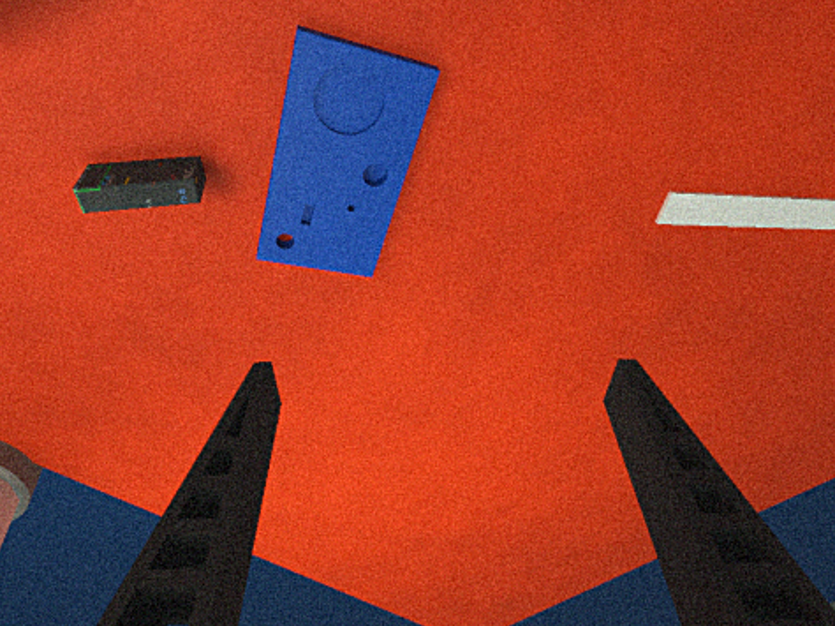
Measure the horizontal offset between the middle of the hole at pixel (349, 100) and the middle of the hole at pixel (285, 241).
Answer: Approx. 0.08 m
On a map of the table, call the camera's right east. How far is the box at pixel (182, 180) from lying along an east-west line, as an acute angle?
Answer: Approx. 0°
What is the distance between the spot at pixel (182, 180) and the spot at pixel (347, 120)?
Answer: Approx. 0.08 m
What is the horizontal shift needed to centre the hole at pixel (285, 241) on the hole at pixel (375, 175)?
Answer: Approx. 0.06 m
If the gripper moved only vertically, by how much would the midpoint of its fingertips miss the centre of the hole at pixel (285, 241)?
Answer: Approx. 0.08 m
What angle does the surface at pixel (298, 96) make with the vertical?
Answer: Approx. 90°
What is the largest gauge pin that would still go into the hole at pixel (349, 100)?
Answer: Approx. 0.03 m
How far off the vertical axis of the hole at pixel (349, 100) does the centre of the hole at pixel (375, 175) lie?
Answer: Approx. 0.04 m
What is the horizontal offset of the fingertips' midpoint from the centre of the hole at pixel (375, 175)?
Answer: Approx. 0.03 m
